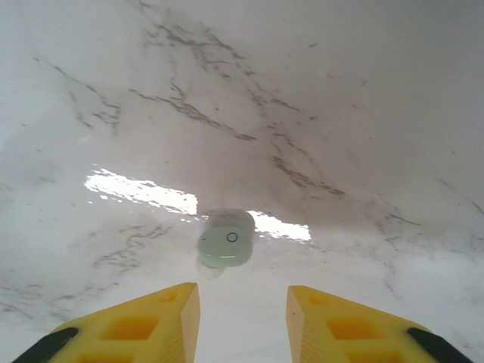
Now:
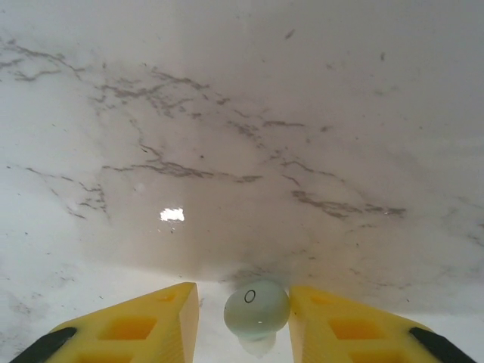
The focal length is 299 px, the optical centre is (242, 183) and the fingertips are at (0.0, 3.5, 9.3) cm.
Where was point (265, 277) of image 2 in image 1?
[229, 220]
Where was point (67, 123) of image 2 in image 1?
[113, 42]
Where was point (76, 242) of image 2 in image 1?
[73, 147]
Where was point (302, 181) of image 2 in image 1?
[283, 151]
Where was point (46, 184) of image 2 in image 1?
[68, 87]
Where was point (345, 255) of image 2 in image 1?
[293, 216]
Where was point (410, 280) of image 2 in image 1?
[331, 246]
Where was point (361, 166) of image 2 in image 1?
[326, 153]
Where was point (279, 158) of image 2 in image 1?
[273, 129]
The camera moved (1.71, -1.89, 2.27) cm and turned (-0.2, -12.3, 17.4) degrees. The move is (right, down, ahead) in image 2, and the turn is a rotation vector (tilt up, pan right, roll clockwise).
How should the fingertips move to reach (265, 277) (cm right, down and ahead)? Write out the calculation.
Match in image 1: (229, 220)
Lens distortion: small
With the camera's turn undone = (229, 220) rotated by (0.2, 12.3, -17.4) degrees = (305, 212)
Disparity in y = 212 - 277 = -65 px
Pixels from centre = 212 - 183 = 29 px
Depth = (focal length * move down - pixels from centre * move ahead) / disparity = (299 * (-1.89) - 29 * 2.27) / (-65) = (-565.11 - 65.83) / (-65) = -630.94 / (-65) = 9.7 cm
Right of the camera = (x - centre x) * depth / focal length = (265 - 242) * 9.7 / 299 = 0.7 cm
Down from the camera = (y - centre y) * depth / focal length = (277 - 183) * 9.7 / 299 = 3.0 cm
Offset = (right, down, depth) - fingertips = (0.7, 3.0, 9.7) - (0.0, 3.5, 9.3) = (0.7, -0.5, 0.4) cm
Is that point where the fingertips would close? maybe
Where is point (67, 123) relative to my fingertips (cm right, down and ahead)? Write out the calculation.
Match in image 1: (113, 42)
Lens distortion: small
With the camera's turn undone = (113, 42) rotated by (0.2, 12.3, -17.4) degrees = (150, 84)
Disparity in x = 150 - 67 = 83 px
Pixels from centre = 150 - 242 = -92 px
Depth = (focal length * move right - pixels from centre * move ahead) / disparity = (299 * 1.71 - (-92) * 2.27) / 83 = (511.29 - (-208.84)) / 83 = 720.13 / 83 = 8.7 cm
Right of the camera = (x - centre x) * depth / focal length = (67 - 242) * 8.7 / 299 = -5.1 cm
Down from the camera = (y - centre y) * depth / focal length = (123 - 183) * 8.7 / 299 = -1.7 cm
Offset = (right, down, depth) - fingertips = (-5.1, -1.7, 8.7) - (0.0, 3.5, 9.3) = (-5.1, -5.2, -0.6) cm
Is that point where the fingertips would close? no
